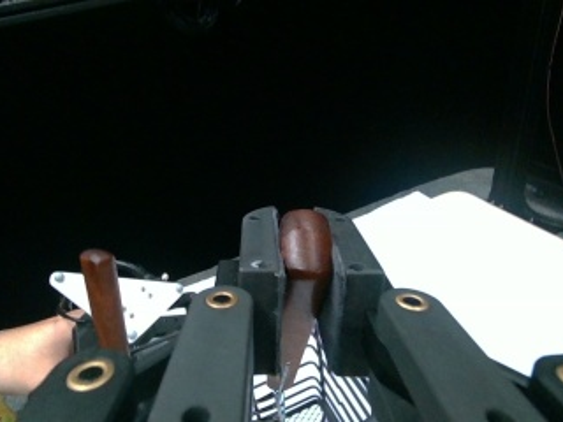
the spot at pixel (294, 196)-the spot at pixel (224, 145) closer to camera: the spot at pixel (224, 145)
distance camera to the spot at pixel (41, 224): 90 cm
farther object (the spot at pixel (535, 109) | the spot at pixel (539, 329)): the spot at pixel (535, 109)
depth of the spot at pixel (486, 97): 135 cm
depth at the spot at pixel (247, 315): 7 cm
